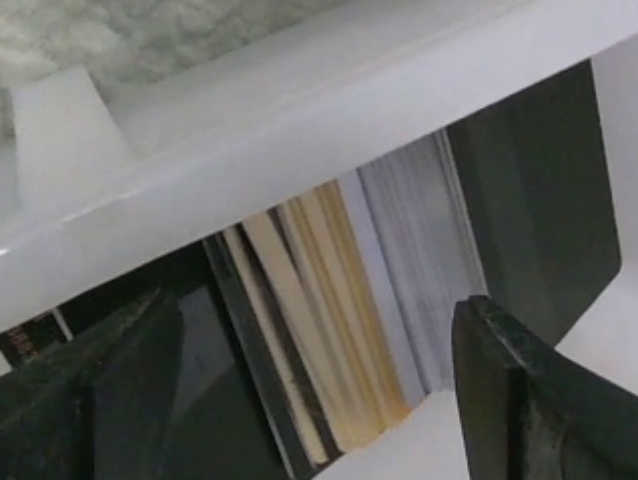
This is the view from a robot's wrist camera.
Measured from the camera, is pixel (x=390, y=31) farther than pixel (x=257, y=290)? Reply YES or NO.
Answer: NO
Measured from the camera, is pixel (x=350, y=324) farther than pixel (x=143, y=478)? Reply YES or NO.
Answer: YES
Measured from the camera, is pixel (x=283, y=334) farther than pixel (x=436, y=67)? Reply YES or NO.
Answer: YES
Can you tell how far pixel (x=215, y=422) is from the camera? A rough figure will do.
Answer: I'd estimate 17 cm.
